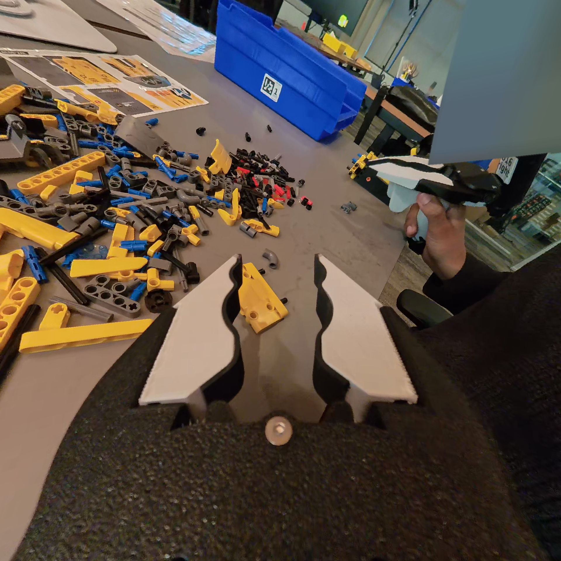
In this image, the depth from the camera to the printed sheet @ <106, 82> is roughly eleven inches.
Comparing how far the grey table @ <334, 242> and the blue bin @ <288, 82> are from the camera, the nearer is the grey table.
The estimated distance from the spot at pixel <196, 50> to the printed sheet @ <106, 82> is thirteen inches.
